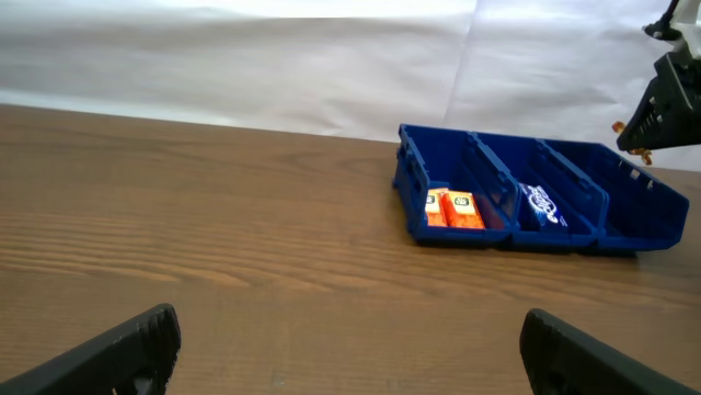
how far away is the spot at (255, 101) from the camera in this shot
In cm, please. 58.2 cm.
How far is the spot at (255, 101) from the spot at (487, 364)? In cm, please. 49.3 cm.
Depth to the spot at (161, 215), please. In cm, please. 38.7 cm.
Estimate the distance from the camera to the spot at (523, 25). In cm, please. 52.4 cm.
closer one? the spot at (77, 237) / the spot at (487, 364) The spot at (487, 364).
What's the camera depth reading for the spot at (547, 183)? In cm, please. 45.4 cm.
